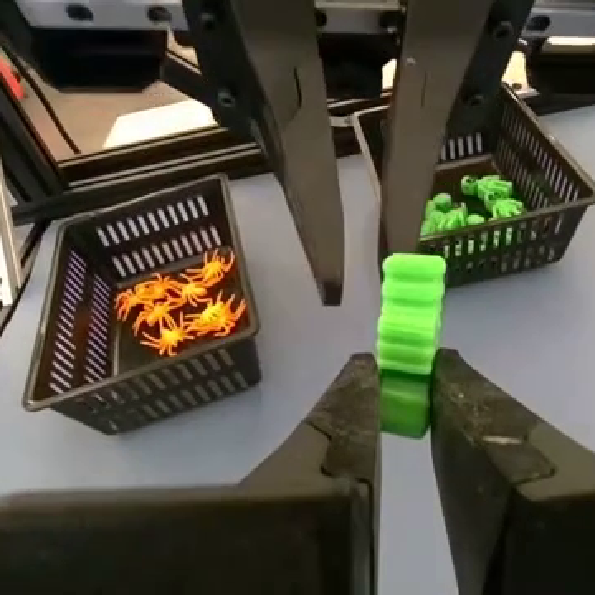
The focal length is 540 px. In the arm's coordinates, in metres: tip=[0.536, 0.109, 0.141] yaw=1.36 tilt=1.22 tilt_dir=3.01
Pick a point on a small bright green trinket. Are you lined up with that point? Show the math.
Small bright green trinket: at (407, 323)
Going straight down, the gripper lands at: (403, 384)
Error right in the image ~ 0.002 m
Error up in the image ~ -0.002 m
Image right, in the arm's axes = (cos(yaw), sin(yaw)) = (cos(1.36), sin(1.36)) = (0.209, 0.978)
Image up, in the arm's axes = (-sin(yaw), cos(yaw)) = (-0.978, 0.209)
Move = error right * image right + error up * image up = 0.002 * (0.209, 0.978) + (-0.002) * (-0.978, 0.209) = (0.002, 0.002) m
Target = tip + move = (0.536, 0.109) + (0.002, 0.002) = (0.538, 0.111) m
Length of the move = sqrt(0.002**2 + 0.002**2) = 0.003 m
Lined up (within 0.02 m)? 0.003 < 0.02, so yes
